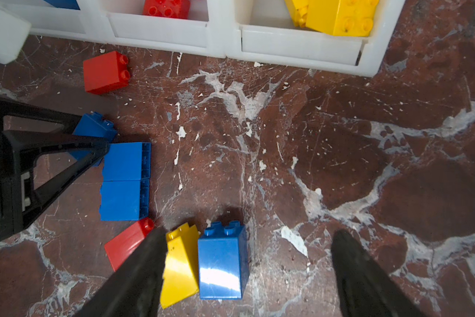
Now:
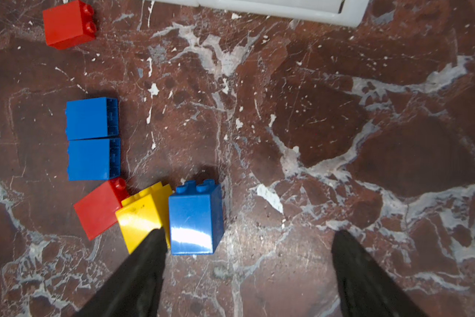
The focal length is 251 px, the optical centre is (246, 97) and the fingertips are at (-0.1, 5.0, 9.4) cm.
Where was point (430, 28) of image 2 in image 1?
[442, 75]
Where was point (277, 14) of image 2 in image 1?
[297, 65]
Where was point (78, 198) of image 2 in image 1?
[108, 238]
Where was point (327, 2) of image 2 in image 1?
[344, 55]
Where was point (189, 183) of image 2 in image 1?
[216, 225]
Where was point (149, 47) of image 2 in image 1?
[177, 92]
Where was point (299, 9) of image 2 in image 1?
[319, 61]
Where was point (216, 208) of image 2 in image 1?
[242, 250]
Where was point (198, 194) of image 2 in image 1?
[226, 237]
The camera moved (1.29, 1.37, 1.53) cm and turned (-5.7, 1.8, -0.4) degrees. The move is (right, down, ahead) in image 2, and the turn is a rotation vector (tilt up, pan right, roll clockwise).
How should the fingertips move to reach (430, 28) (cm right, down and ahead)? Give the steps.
Match in image 1: (442, 75)
Lens distortion: small, but non-square pixels can throw off triangulation
Depth ~ 19.5 cm
Right of the camera ~ 14.4 cm
Down from the camera ~ -5.1 cm
Offset = (right, down, depth) - fingertips = (14.4, -5.1, 19.5) - (-0.1, 5.0, 9.4) = (14.5, -10.1, 10.1) cm
Would the fingertips close on that exact spot? no
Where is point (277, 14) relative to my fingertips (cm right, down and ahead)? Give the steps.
Match in image 1: (297, 65)
Lens distortion: small, but non-square pixels can throw off triangulation
Depth ~ 18.4 cm
Right of the camera ~ 2.3 cm
Down from the camera ~ -5.7 cm
Offset = (right, down, depth) - fingertips = (2.3, -5.7, 18.4) - (-0.1, 5.0, 9.4) = (2.4, -10.7, 9.0) cm
Would the fingertips close on that exact spot? no
